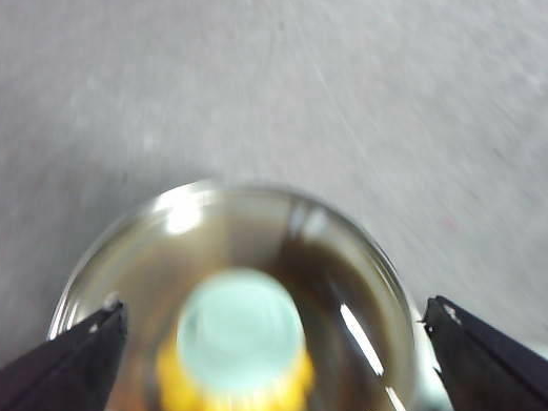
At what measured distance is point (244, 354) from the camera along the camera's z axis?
16.7 centimetres

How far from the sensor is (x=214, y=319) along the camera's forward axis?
0.17 m

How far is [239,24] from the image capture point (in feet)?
1.56

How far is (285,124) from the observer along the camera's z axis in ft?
1.40

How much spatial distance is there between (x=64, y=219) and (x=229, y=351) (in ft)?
0.86

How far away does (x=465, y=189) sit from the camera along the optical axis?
40.6 cm

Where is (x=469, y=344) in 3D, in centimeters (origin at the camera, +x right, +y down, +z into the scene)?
(4.0, 2.8, 9.7)

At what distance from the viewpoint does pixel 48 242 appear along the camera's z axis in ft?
1.21

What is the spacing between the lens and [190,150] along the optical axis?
40.9cm

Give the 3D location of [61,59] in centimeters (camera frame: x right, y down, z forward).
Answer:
(-19.6, -13.5, 44.3)

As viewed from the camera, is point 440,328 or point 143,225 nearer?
point 440,328

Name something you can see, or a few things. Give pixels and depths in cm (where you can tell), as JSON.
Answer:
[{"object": "pumpkin", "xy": [187, 402]}, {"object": "lid", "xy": [339, 263], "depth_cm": 22.5}]

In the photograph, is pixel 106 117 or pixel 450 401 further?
pixel 106 117

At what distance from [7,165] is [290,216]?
0.28 meters

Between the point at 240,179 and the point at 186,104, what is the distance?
9.0cm

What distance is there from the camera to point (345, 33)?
1.564 feet

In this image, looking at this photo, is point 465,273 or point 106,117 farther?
point 106,117

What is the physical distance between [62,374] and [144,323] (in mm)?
120
